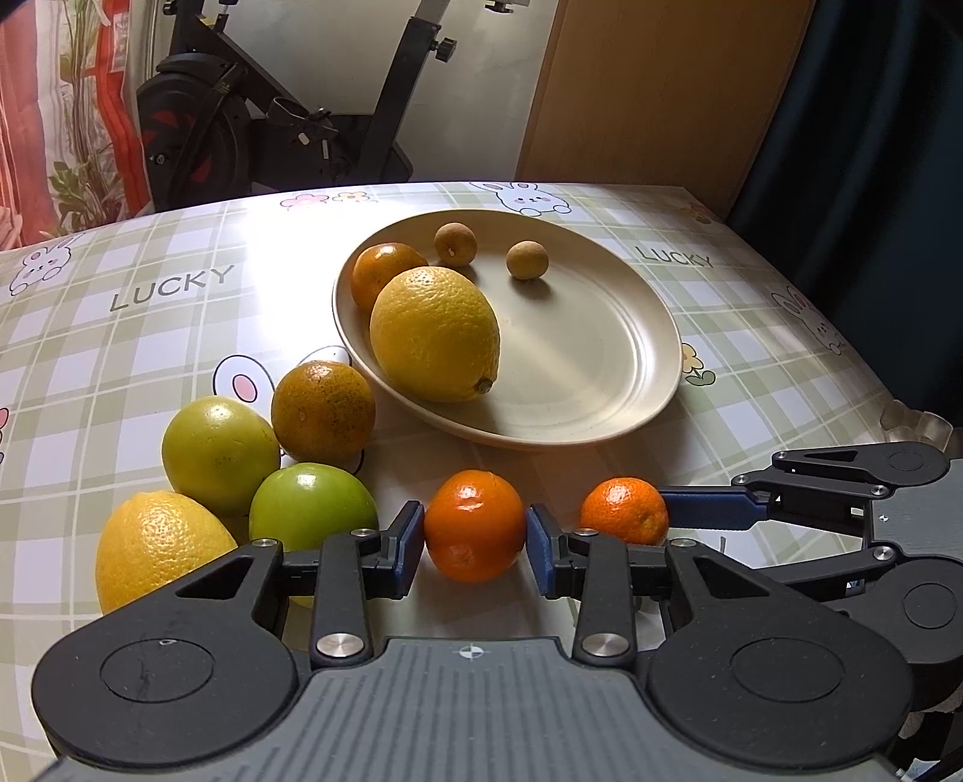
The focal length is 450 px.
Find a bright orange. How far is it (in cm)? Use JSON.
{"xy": [475, 524], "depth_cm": 13.4}
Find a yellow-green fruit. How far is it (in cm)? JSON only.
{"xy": [219, 454], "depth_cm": 13.2}
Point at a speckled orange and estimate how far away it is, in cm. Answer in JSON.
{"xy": [322, 412], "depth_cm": 15.5}
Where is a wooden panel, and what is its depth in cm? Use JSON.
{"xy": [650, 90], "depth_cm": 42.0}
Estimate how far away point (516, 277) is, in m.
0.273
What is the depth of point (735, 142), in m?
0.443
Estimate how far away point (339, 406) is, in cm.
15.8
